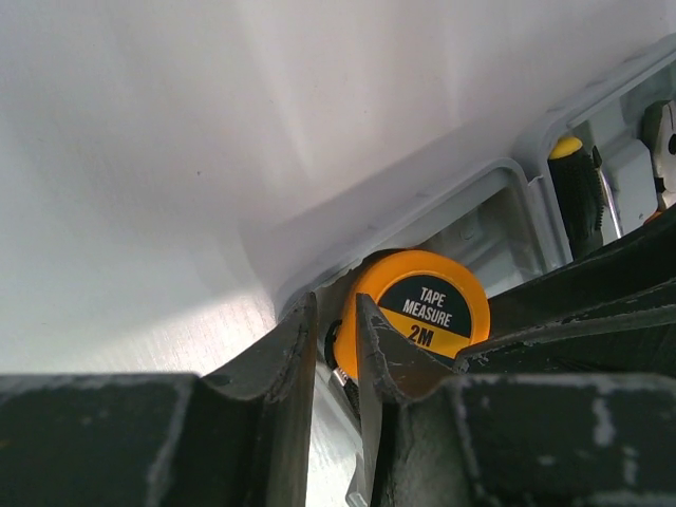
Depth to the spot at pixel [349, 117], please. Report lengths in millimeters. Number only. 164
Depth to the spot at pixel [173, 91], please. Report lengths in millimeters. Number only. 140
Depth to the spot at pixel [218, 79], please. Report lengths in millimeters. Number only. 144
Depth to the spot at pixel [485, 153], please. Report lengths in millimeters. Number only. 191
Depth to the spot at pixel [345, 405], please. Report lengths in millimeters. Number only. 173
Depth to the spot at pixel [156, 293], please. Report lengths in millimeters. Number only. 155
